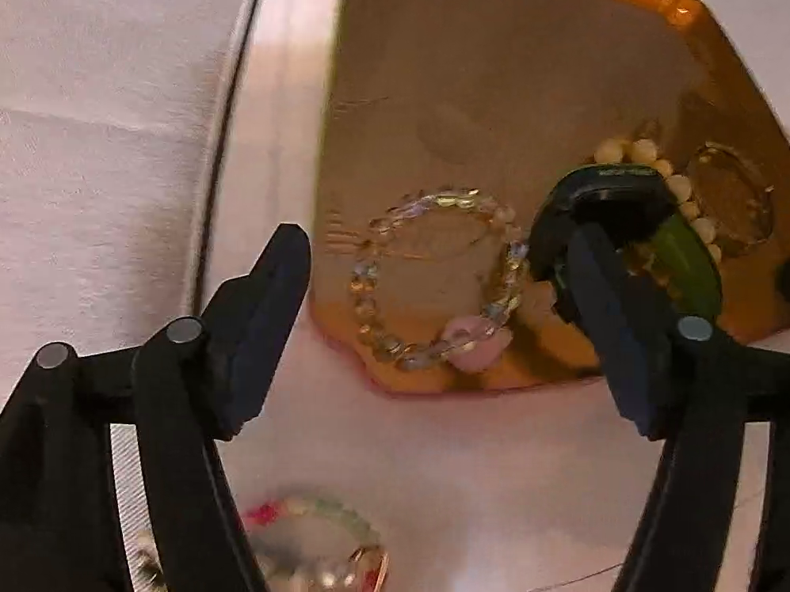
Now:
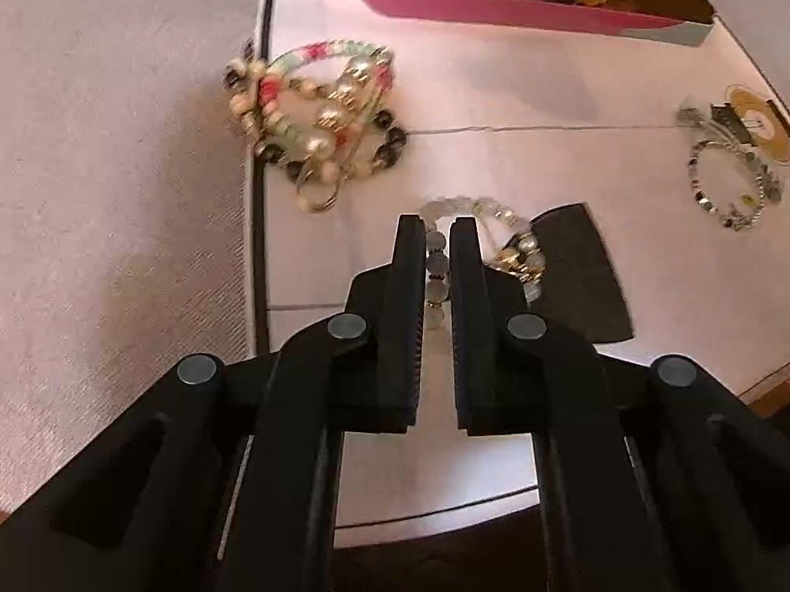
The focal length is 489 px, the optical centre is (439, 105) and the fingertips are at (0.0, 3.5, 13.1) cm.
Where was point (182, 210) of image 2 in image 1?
out of view
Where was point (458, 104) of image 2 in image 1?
[487, 569]
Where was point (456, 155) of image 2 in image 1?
out of view
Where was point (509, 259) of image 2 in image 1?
out of view
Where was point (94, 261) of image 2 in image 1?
out of view
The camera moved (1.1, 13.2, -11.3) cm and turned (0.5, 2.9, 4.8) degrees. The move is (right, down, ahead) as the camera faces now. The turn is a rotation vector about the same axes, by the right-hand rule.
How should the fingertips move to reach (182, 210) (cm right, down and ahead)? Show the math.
In image 1: out of view, so can't triangulate
Estimated depth: about 14.3 cm
Right of the camera: about -8.5 cm
Down from the camera: about 3.5 cm
From the fingertips = (right, down, depth) - fingertips = (-8.5, 3.5, 14.3) - (0.0, 3.5, 13.1) = (-8.5, 0.0, 1.2) cm
Between the fingers? no
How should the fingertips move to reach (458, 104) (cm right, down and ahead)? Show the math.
In image 1: (487, 569)
Lens distortion: too large to triangulate
Estimated depth: about 20.6 cm
Right of the camera = (x - centre x) * depth / focal length = (458 - 439) * 20.6 / 489 = 0.8 cm
Down from the camera = (y - centre y) * depth / focal length = (104 - 105) * 20.6 / 489 = 0.0 cm
From the fingertips = (right, down, depth) - fingertips = (0.8, 0.0, 20.6) - (0.0, 3.5, 13.1) = (0.8, -3.5, 7.5) cm
Between the fingers? no
